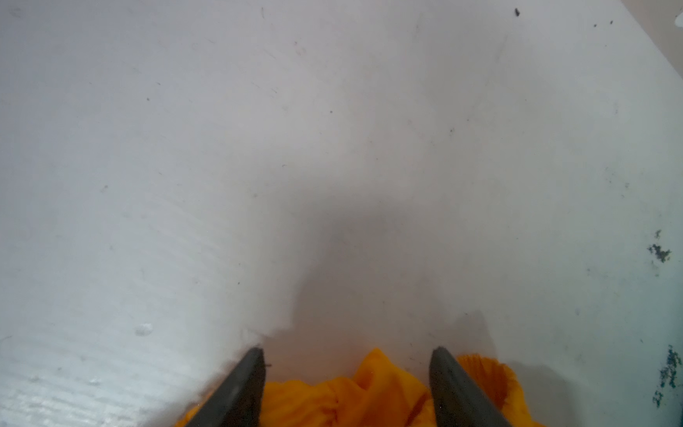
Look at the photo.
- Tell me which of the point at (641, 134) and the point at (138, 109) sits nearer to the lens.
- the point at (138, 109)
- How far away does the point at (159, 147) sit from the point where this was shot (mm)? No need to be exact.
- 104 millimeters
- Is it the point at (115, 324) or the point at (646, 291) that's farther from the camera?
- the point at (646, 291)
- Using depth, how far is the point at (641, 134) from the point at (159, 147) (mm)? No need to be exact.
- 322 millimeters
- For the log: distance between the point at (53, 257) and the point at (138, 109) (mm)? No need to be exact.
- 58 millimeters
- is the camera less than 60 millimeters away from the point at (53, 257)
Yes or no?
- no
